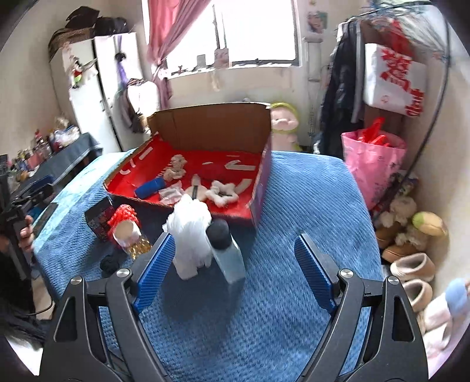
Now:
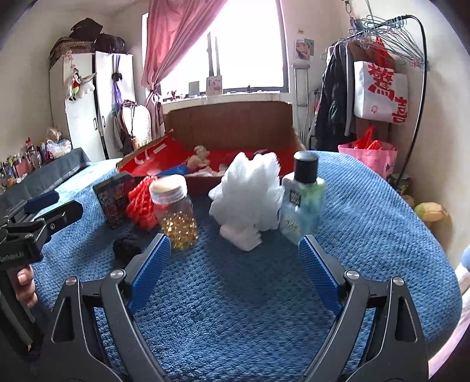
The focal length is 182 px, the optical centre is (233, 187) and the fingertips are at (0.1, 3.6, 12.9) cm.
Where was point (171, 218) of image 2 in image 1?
[137, 245]
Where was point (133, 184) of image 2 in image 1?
[112, 212]
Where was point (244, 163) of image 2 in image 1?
[179, 217]
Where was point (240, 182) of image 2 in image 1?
[177, 231]
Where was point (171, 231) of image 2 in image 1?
[135, 258]
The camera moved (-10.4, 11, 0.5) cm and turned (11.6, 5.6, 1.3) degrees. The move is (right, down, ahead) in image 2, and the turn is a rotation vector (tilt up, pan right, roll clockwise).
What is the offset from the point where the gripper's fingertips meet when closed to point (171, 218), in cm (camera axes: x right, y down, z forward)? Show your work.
In image 1: (137, 245)
Lens distortion: too large to triangulate
Estimated depth ≈ 18.6 cm
Right of the camera ≈ -6.7 cm
Down from the camera ≈ 3.3 cm
From the fingertips = (right, down, depth) − fingertips = (-6.7, 3.3, 18.6) − (0.1, 3.6, 12.9) = (-6.8, -0.3, 5.7) cm
Is that point where the fingertips would close? no
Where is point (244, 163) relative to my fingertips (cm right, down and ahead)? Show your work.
In image 1: (179, 217)
Lens distortion: small
Corrected for the turn = (179, 217) rotated by (-11.6, -5.6, -1.3) degrees = (156, 260)
Shift in y = 260 − 163 = 97 px
Pixels from centre = 260 − 187 = 73 px
Depth = (focal length × move down − pixels from centre × move ahead) ÷ shift = (182 × 11 − 73 × 0.5) ÷ 97 = (2002 − 36.5) ÷ 97 = 1965.5 ÷ 97 = 20.3 cm
Right of the camera = (x − centre x) × depth ÷ focal length = (244 − 233) × 20.3 ÷ 182 = 1.2 cm
Down from the camera = (y − centre y) × depth ÷ focal length = (163 − 187) × 20.3 ÷ 182 = -2.7 cm
From the fingertips = (right, down, depth) − fingertips = (1.2, -2.7, 20.3) − (0.1, 3.6, 12.9) = (1.1, -6.3, 7.4) cm
Is that point where the fingertips would close? no
